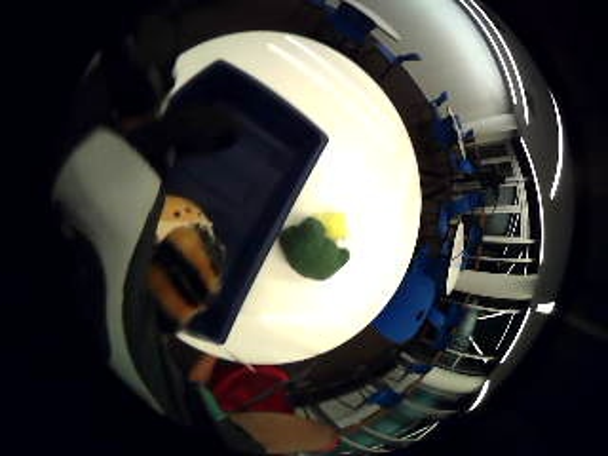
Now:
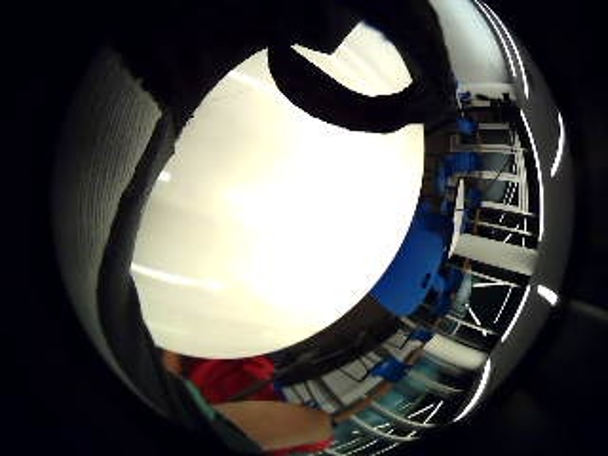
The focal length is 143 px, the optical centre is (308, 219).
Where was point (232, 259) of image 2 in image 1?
[304, 298]
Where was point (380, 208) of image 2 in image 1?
[382, 266]
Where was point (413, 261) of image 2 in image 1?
[408, 298]
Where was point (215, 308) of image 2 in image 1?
[286, 326]
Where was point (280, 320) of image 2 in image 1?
[316, 334]
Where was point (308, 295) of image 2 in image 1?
[335, 319]
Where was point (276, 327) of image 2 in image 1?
[313, 339]
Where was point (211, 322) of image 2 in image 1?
[281, 334]
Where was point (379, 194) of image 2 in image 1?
[381, 258]
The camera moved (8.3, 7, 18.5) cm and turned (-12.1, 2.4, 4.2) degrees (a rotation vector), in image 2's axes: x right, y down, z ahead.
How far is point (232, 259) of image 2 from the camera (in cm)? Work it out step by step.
In image 1: (304, 298)
Lens distortion: too large to triangulate
Depth ≈ 16.3 cm
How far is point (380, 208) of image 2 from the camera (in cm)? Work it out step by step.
In image 1: (382, 266)
Lens distortion: too large to triangulate
Depth ≈ 29.1 cm
